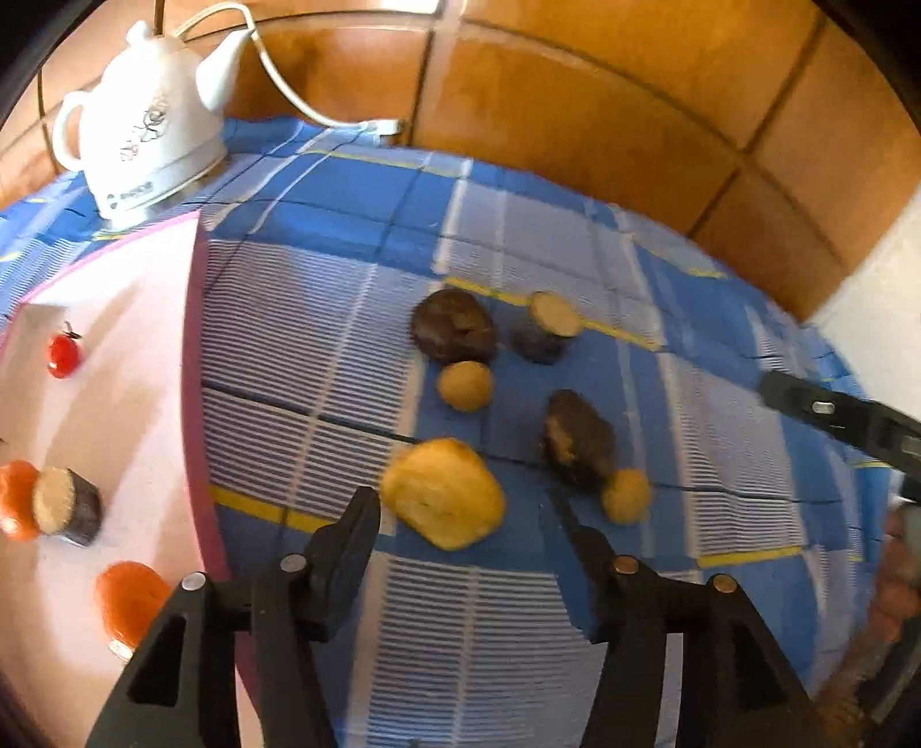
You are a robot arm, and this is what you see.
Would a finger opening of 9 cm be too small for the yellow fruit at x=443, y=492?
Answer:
no
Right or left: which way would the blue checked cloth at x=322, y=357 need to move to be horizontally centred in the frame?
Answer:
right
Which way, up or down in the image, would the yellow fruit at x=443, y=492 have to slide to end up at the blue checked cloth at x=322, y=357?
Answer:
up
